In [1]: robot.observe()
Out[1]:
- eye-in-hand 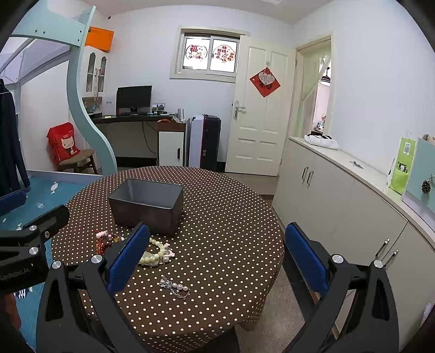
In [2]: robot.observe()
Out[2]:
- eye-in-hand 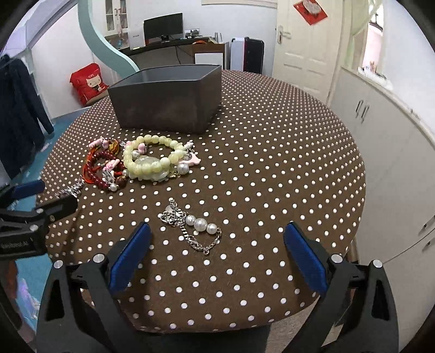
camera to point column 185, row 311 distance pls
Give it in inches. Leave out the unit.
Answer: 3.1
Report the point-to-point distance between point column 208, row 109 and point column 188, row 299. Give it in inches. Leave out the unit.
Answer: 7.7
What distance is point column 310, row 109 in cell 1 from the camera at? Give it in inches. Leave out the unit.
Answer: 84.8
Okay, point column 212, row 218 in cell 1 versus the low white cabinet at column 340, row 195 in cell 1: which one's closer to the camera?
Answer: point column 212, row 218 in cell 1
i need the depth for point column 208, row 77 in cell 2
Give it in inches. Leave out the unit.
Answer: 6.5
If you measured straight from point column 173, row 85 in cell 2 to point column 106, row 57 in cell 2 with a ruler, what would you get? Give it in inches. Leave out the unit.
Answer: 33.2
